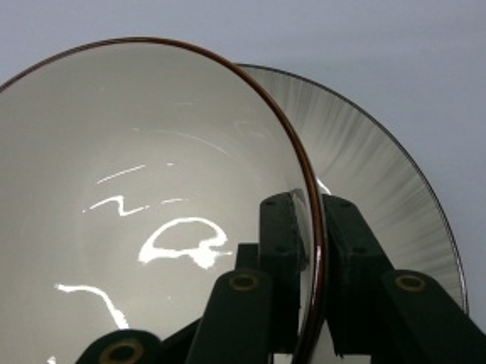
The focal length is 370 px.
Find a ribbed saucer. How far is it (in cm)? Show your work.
Location: (388, 177)
Edge pixels: (261, 66), (463, 272)
Size in pixels = √((463 - 261)² + (272 - 66)²) = 289 px
True size ≈ 10.2 cm
Distance = focal length × true size / size in pixels = 370 × 10.2 / 289 = 13.1 cm
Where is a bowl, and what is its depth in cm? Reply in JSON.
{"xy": [108, 219], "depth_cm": 12.1}
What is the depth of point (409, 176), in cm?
12.3
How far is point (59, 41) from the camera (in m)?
0.209
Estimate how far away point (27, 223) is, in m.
0.104
